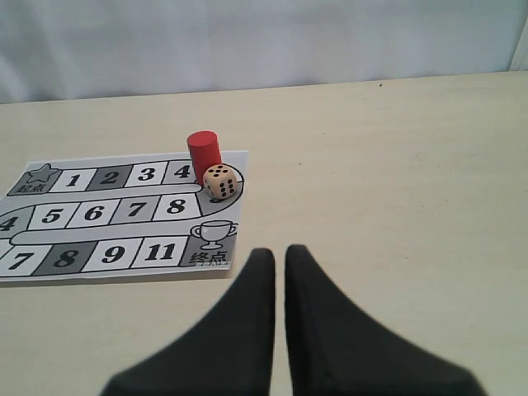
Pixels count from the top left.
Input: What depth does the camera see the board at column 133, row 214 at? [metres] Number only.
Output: 0.443
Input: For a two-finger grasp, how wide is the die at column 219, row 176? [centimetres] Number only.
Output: 3.5
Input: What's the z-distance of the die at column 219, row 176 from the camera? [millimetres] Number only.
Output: 434
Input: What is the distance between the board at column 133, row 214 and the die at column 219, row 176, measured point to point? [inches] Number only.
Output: 4.1
